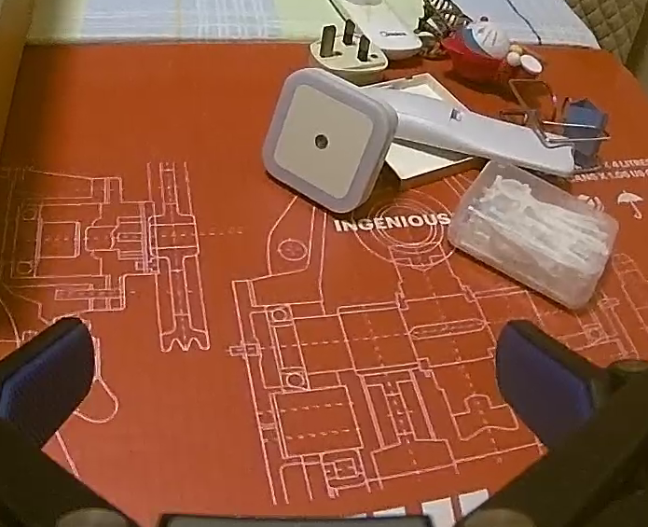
Estimate how far from the lens the point at <343, 275> is. Use inches. Roughly is fine.
14 inches.

Tell me the distance from the camera to the point at <426, 183>. Use inches. Roughly is fine.
16 inches.

Tell me the distance from the viewpoint to the point at <426, 161>. Use inches. Roughly is fine.
17 inches.

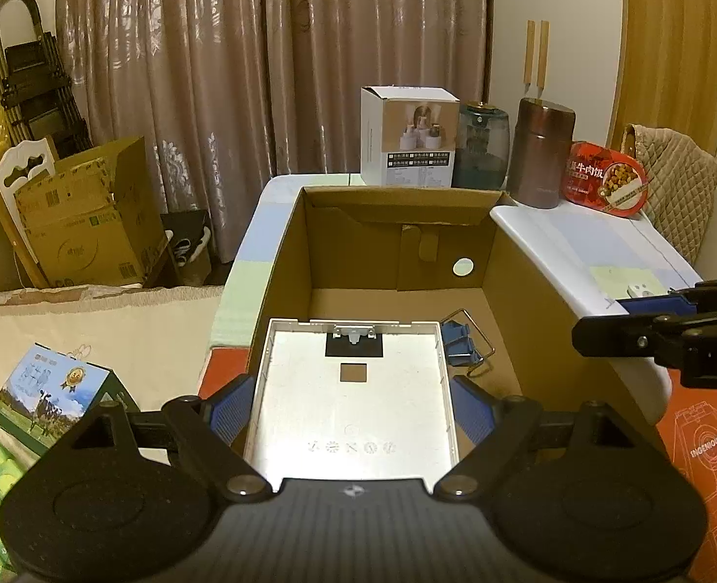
Estimate how far from the lens the point at <283, 43> is. Use inches. Roughly is fine.
43 inches.

Tell me the distance from the camera to the point at <94, 92>. Use inches. Roughly is fine.
45 inches.

Tell me the distance from the viewpoint to the point at <277, 435>. Use inches. Roughly is fine.
6 inches.

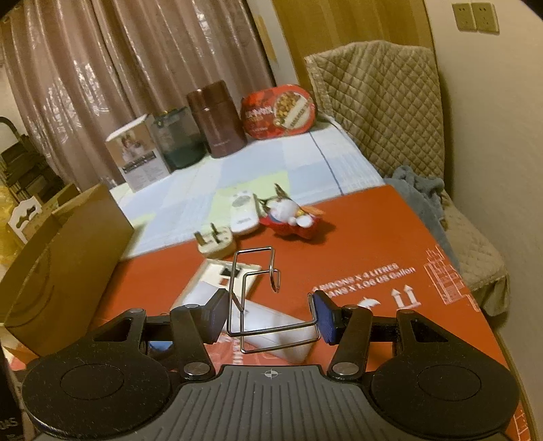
Estimate how far from the lens the point at <431, 166> is. Use inches. Roughly is fine.
28 inches.

Tell me the distance from the camera to the point at <281, 121>. Use inches. Roughly is fine.
24 inches.

Tell me the distance from the viewpoint to the point at <288, 295>. Use inches. Roughly is fine.
10 inches.

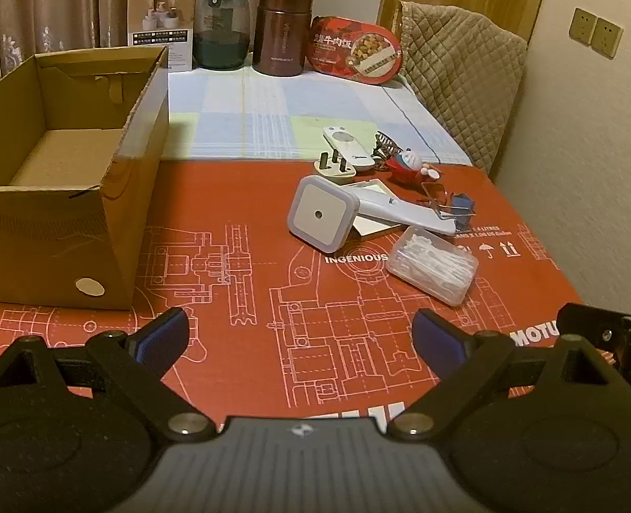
Estimate how far from the lens the point at <162, 28> is. Use inches. Roughly is fine.
24 inches.

Tell me the distance from the camera to the point at <501, 219>. Use inches. Roughly is fine.
19 inches.

Tell me the distance from the viewpoint to the point at <473, 446>. Use inches. Roughly is fine.
2 inches.

